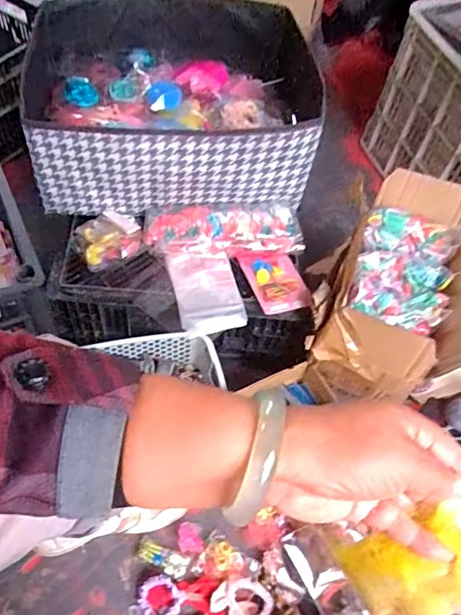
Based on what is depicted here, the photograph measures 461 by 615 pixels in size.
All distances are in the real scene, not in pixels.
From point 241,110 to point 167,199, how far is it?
0.606 feet

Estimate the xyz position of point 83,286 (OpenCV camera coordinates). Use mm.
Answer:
(-220, -30, 721)

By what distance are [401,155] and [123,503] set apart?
106.7 cm

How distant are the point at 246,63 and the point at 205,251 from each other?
0.358 m

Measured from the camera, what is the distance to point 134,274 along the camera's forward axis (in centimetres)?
74.7

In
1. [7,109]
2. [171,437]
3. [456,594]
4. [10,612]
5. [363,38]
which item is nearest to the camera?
[171,437]

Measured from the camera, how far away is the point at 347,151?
4.191 feet

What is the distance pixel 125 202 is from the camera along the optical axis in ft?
2.510

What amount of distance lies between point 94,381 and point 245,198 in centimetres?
58.1

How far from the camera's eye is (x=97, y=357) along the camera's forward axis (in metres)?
0.254

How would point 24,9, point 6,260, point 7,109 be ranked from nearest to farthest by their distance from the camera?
point 6,260
point 7,109
point 24,9

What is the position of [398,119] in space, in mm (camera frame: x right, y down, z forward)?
(353, -399, 1134)

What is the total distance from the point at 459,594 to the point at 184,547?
1.625ft

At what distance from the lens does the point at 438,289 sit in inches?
30.05

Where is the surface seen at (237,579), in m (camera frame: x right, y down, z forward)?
(0.009, 0.380, 0.664)

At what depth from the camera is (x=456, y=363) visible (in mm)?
685

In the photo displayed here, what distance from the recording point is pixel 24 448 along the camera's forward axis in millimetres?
237

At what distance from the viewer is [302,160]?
2.403 ft

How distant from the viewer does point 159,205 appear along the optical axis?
2.544 feet

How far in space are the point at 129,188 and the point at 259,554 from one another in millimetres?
575

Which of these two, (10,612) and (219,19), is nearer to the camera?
(10,612)

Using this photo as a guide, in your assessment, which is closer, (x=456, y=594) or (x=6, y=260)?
(x=456, y=594)

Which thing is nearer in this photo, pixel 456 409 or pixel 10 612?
pixel 10 612
